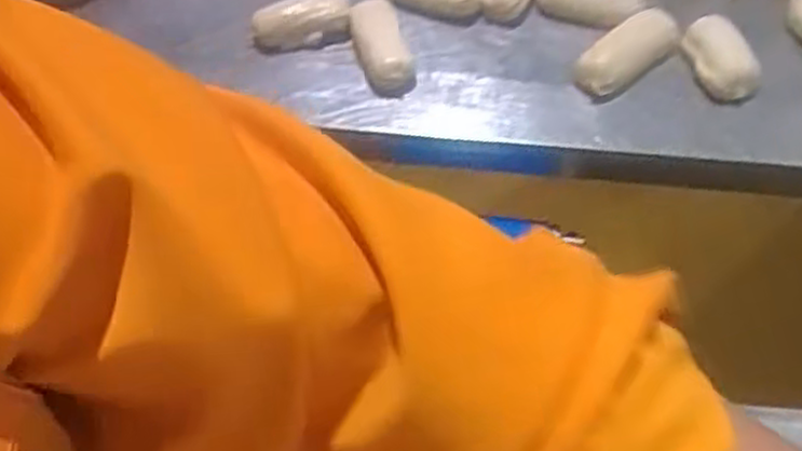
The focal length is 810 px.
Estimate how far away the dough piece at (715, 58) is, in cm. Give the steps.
Endpoints: (698, 18), (745, 100)
True size ~ 7.8 cm
Size in the image = sqrt((745 - 698)**2 + (100 - 18)**2) = 95 px
Depth = focal length * true size / size in the image = 810 * 7.8 / 95 = 66.5 cm
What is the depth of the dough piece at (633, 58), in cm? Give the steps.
Endpoints: (579, 88), (672, 16)
True size ~ 9.6 cm
Size in the image = sqrt((672 - 579)**2 + (88 - 16)**2) = 118 px
Depth = focal length * true size / size in the image = 810 * 9.6 / 118 = 65.9 cm
